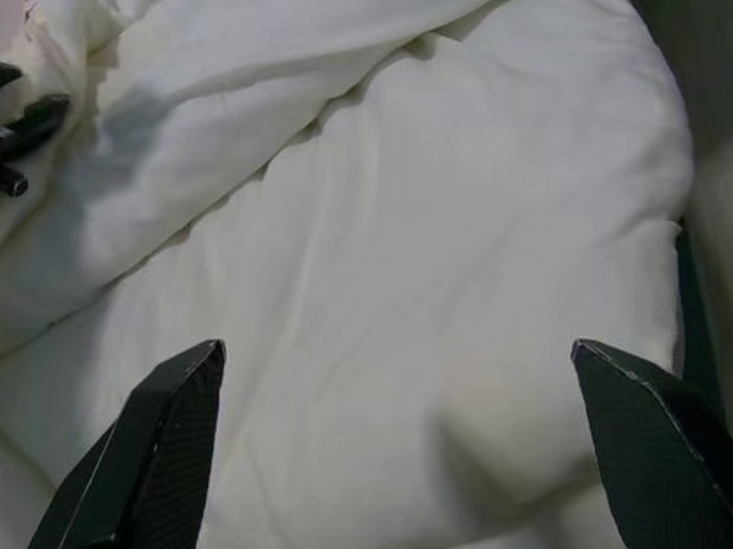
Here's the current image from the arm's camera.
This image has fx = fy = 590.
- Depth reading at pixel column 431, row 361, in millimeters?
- about 235 mm
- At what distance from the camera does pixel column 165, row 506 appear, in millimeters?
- about 76 mm
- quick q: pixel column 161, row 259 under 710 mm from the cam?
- yep
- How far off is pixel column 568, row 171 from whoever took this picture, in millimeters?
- about 252 mm
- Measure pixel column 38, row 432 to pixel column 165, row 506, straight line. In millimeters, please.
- about 325 mm
